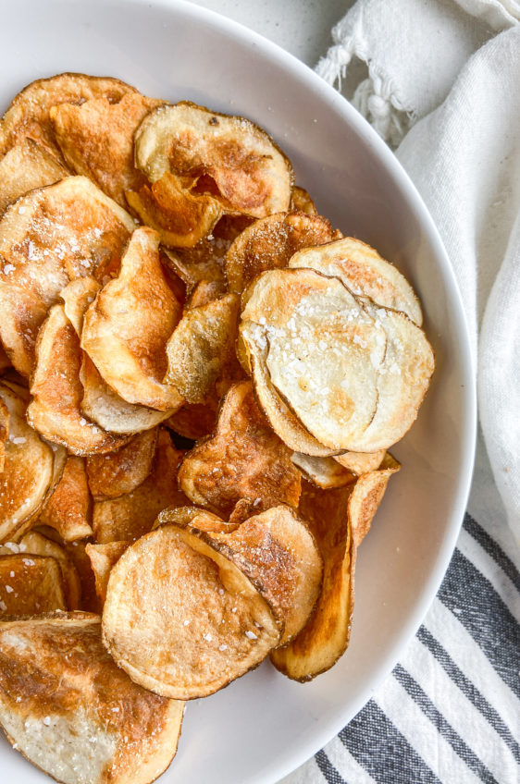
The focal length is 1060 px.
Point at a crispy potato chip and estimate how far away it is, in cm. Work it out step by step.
Location: (135, 326)
Edges: (133, 402), (135, 230)
Apparent size = √((135 − 133)² + (402 − 230)²) = 172 px
Physical size ≈ 4.9 cm
Distance from the camera = focal length × physical size ÷ apparent size = 1060 × 4.9 ÷ 172 = 30.2 cm
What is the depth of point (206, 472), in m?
0.30
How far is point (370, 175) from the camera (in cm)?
32.2
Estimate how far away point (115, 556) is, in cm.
30.5
